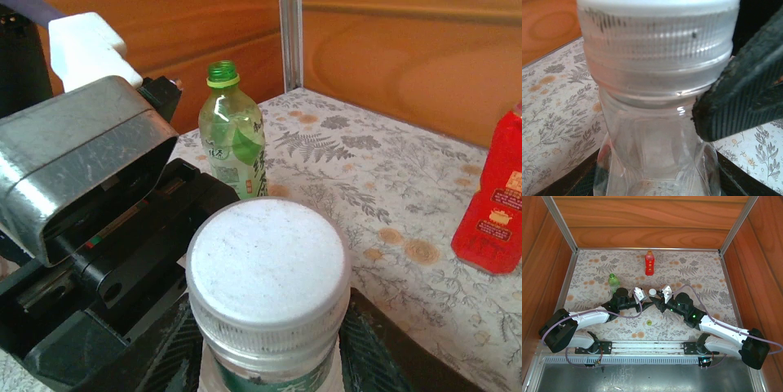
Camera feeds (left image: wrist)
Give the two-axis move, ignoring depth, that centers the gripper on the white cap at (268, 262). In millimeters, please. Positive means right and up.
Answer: (-1, +27)
